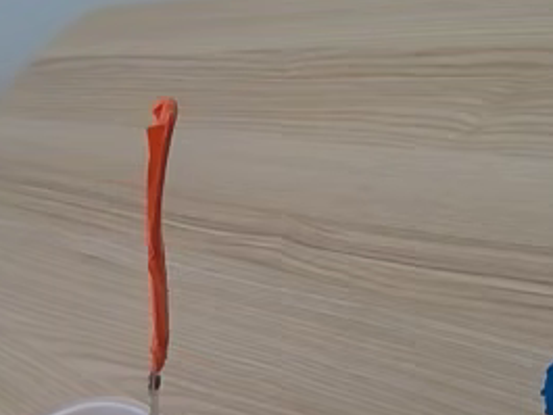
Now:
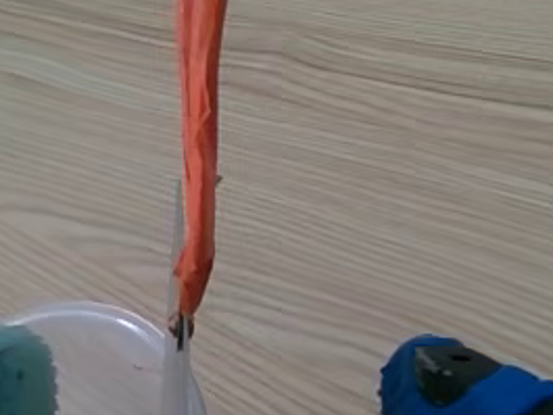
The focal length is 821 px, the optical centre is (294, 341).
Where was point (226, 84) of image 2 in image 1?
[241, 259]
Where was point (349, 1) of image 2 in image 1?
[337, 197]
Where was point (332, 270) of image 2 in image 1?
[310, 396]
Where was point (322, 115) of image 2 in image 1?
[310, 281]
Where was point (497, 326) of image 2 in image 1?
out of view
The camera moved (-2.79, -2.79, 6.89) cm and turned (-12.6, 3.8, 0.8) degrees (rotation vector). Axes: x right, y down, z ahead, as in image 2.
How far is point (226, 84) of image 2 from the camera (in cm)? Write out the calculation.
Match in image 1: (241, 259)
Lens distortion: small
With the camera's turn undone = (241, 259) rotated by (12.6, -3.8, -0.8) degrees = (179, 69)
Disparity in x = 179 - 226 = -47 px
Pixels from centre = 179 - 294 = -115 px
Depth = (focal length * move right - pixels from centre * move ahead) / disparity = (821 * (-2.79) - (-115) * 6.89) / (-47) = (-2290.59 - (-792.35)) / (-47) = -1498.24 / (-47) = 31.9 cm
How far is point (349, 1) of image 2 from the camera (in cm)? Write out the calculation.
Match in image 1: (337, 197)
Lens distortion: small
With the camera's turn undone = (337, 197) rotated by (12.6, -3.8, -0.8) degrees = (280, 0)
Disparity in x = 280 - 349 = -69 px
Pixels from centre = 280 - 294 = -14 px
Depth = (focal length * move right - pixels from centre * move ahead) / disparity = (821 * (-2.79) - (-14) * 6.89) / (-69) = (-2290.59 - (-96.46)) / (-69) = -2194.13 / (-69) = 31.8 cm
